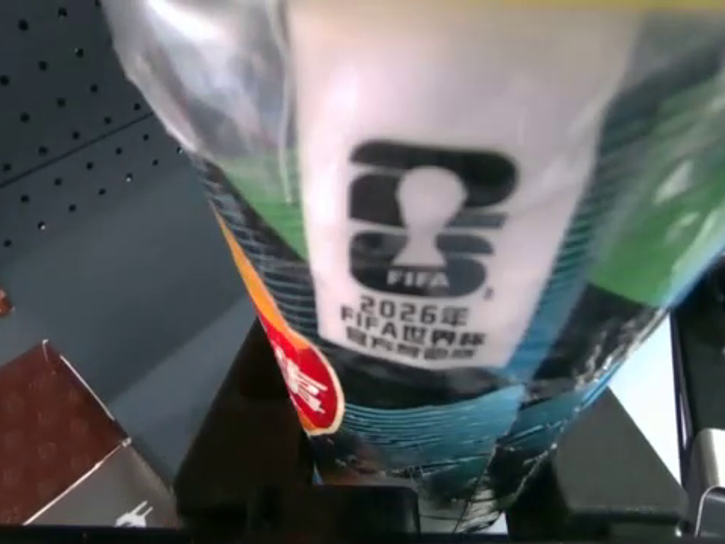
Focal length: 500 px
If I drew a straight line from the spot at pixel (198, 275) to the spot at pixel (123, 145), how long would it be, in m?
Best guess: 0.128 metres.
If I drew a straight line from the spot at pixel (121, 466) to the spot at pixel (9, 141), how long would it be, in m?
Best guess: 0.215 metres.
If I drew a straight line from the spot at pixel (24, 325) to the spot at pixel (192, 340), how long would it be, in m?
Best guess: 0.102 metres.
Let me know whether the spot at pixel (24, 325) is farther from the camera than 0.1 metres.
Yes.
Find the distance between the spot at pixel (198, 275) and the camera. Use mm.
Estimated at 330 millimetres.
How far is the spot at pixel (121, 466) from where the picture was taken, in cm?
Roughly 24.4 centimetres from the viewpoint.
